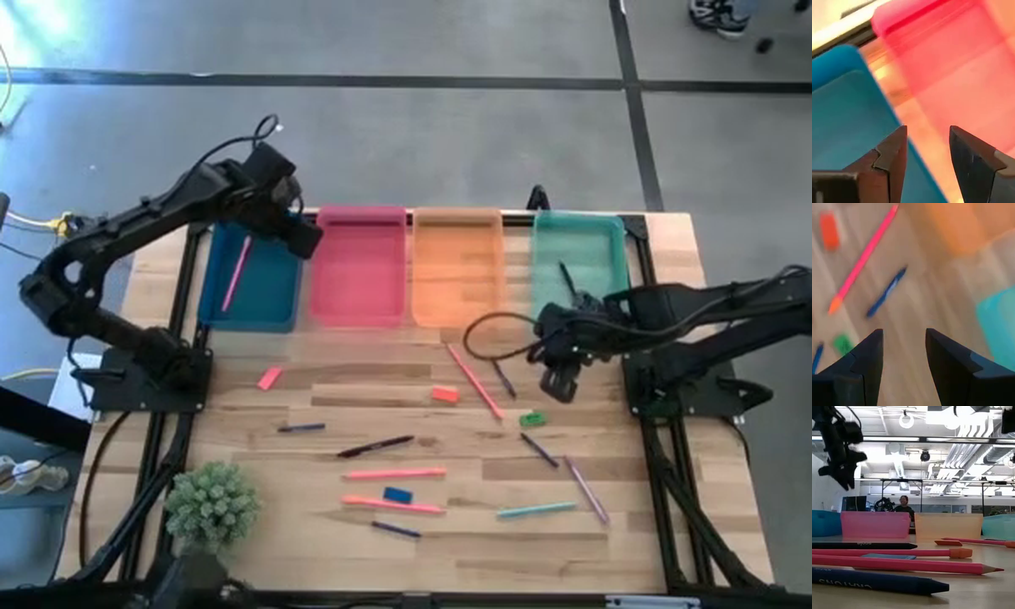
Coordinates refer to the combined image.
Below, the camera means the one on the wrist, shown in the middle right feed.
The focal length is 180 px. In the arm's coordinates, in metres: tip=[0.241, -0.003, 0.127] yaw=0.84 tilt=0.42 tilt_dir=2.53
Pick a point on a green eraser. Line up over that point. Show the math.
Green eraser: at (841, 344)
Where the gripper would land: (902, 324)
Gap right in the picture ≈ -0.084 m
Gap up in the picture ≈ -0.028 m
Picture right, in the arm's axes = (cos(yaw), sin(yaw)) = (cos(0.84), sin(0.84)) = (0.667, 0.745)
Picture up, in the arm's axes = (-sin(yaw), cos(yaw)) = (-0.745, 0.667)
Move = gap right × picture right + gap up × picture up = -0.084 × (0.667, 0.745) + (-0.028) × (-0.745, 0.667) = (-0.035, -0.081) m
Target = tip + move = (0.241, -0.003) + (-0.035, -0.081) = (0.206, -0.084) m
Distance to move = √((-0.035)² + (-0.081)²) = 0.088 m
Lined up before the move (within 0.02 m)? 0.088 ≥ 0.02, so no
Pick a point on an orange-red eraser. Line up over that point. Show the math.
Orange-red eraser: at (828, 230)
Where the gripper would land: (902, 324)
Gap right in the picture ≈ -0.105 m
Gap up in the picture ≈ 0.135 m
Picture right, in the arm's axes = (cos(yaw), sin(yaw)) = (cos(0.84), sin(0.84)) = (0.667, 0.745)
Picture up, in the arm's axes = (-sin(yaw), cos(yaw)) = (-0.745, 0.667)
Move = gap right × picture right + gap up × picture up = -0.105 × (0.667, 0.745) + 0.135 × (-0.745, 0.667) = (-0.171, 0.012) m
Target = tip + move = (0.241, -0.003) + (-0.171, 0.012) = (0.070, 0.009) m
Distance to move = √((-0.171)² + 0.012²) = 0.171 m
Lined up before the move (within 0.02 m)? 0.171 ≥ 0.02, so no
